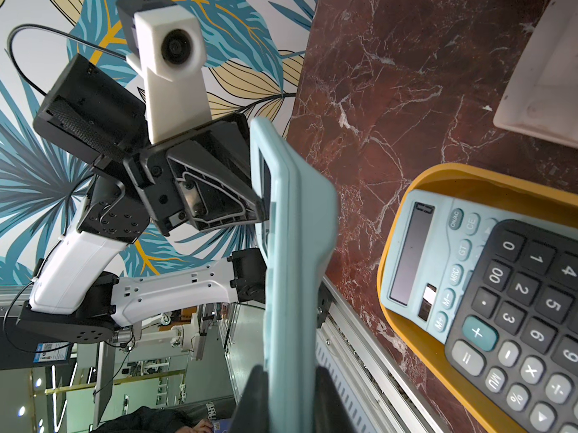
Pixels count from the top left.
**Question:** what's the side-to-side gap from the fingers to the calculator @ 577,337
Give it in inches.
**Answer:** 6.6 inches to the right.

**Question:** How far does the TCP still need to travel forward to reach the level of the calculator @ 577,337? Give it in inches.
**Answer:** 2.4 inches.

